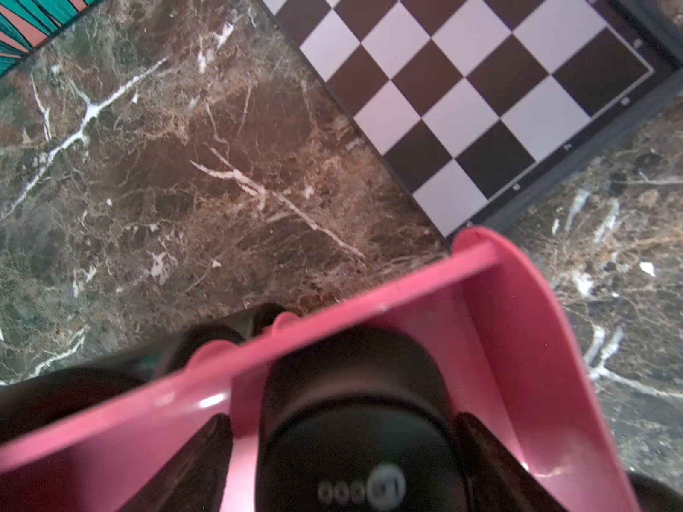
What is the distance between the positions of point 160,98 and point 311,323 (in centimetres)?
28.2

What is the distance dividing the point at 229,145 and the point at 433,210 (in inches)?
6.86

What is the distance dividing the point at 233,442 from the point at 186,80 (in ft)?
0.877

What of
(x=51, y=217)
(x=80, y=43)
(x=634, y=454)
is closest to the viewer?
(x=634, y=454)

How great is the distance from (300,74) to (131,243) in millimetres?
212

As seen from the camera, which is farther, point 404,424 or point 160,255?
point 160,255

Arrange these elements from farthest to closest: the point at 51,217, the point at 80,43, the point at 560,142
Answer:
the point at 51,217 → the point at 80,43 → the point at 560,142

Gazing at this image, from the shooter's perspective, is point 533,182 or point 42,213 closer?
point 533,182

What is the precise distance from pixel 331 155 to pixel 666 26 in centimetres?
17.1

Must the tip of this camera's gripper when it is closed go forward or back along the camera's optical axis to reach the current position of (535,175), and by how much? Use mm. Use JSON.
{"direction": "forward", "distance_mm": 50}

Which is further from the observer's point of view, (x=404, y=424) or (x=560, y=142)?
(x=560, y=142)

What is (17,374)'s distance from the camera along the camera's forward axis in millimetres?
330

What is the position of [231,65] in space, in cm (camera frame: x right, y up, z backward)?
(-8.9, 14.3, -23.4)

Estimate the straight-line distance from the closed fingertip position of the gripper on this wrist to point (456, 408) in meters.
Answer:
0.046

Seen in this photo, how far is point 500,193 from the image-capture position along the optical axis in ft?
0.486

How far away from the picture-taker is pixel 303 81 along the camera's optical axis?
0.217m

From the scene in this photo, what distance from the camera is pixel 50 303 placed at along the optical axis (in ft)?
1.014

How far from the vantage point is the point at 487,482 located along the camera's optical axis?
7.1 cm

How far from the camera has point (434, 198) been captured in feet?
0.515

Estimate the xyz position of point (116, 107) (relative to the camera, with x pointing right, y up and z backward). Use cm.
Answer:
(-21.3, 13.0, -27.2)

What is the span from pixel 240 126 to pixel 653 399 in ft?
1.045

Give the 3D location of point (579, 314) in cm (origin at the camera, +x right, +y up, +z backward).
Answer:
(14.1, -3.3, -17.0)

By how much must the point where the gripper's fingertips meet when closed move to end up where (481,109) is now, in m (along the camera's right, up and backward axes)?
(0.072, 0.123, -0.056)

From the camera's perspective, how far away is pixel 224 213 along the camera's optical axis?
240mm

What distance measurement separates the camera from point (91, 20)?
10.93 inches

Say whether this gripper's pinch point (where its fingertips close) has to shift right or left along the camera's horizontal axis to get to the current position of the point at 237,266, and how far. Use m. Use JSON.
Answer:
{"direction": "left", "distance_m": 0.086}

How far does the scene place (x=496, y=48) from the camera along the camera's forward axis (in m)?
0.147
